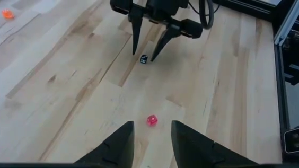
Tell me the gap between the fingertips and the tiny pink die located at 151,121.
about 0.189 m
